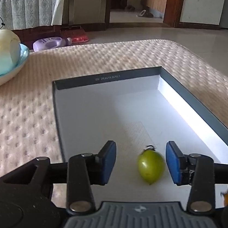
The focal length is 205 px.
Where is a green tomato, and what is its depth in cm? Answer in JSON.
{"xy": [150, 167], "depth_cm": 18.4}
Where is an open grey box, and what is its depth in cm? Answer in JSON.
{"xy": [114, 101], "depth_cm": 29.4}
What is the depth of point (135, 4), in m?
3.334
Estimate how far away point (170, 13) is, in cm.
256.6
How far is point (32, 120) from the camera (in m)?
0.250
